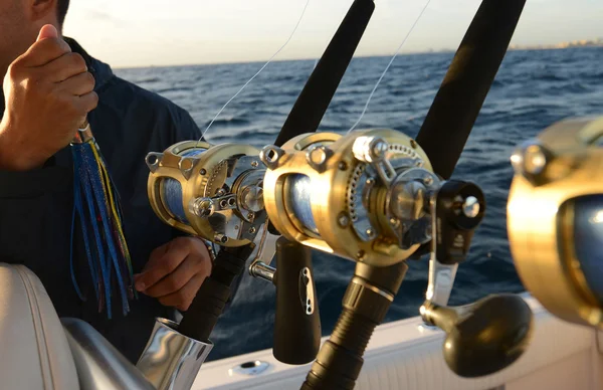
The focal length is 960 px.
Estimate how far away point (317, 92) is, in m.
1.23
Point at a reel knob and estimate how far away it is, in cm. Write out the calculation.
Pixel: (482, 333)
Edge pixels: (425, 321), (532, 328)
Size in the image = √((532 − 425)² + (328 − 321)²) = 107 px
Actual size ≈ 8.4 cm
Distance = focal length × actual size / size in the image = 960 × 8.4 / 107 = 75.4 cm
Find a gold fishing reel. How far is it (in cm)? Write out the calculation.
Pixel: (351, 193)
Edge pixels: (266, 179), (427, 207)
Size in the image = √((427 − 266)² + (207 − 179)²) = 163 px
Actual size ≈ 13.9 cm
Distance = focal length × actual size / size in the image = 960 × 13.9 / 163 = 81.9 cm
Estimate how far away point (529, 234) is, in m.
0.66
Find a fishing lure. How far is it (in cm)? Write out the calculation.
Pixel: (101, 224)
Edge pixels: (84, 122), (111, 317)
Size in the image = √((111 − 84)² + (317 − 122)²) = 197 px
Actual size ≈ 27.3 cm
Distance = focal length × actual size / size in the image = 960 × 27.3 / 197 = 133.0 cm
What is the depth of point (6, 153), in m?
1.21
